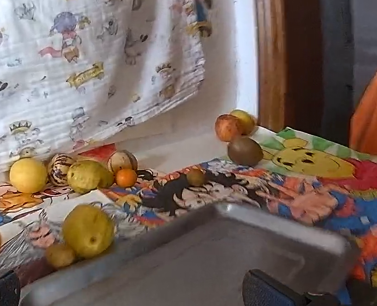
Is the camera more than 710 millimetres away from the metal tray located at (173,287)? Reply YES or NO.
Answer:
NO.
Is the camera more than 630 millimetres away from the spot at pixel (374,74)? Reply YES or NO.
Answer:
YES.
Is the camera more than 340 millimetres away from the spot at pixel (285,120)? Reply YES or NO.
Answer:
YES.
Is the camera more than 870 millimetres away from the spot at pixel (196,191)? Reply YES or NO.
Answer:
NO.
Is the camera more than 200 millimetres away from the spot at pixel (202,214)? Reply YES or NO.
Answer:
YES.
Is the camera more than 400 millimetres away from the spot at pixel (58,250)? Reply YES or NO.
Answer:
NO.
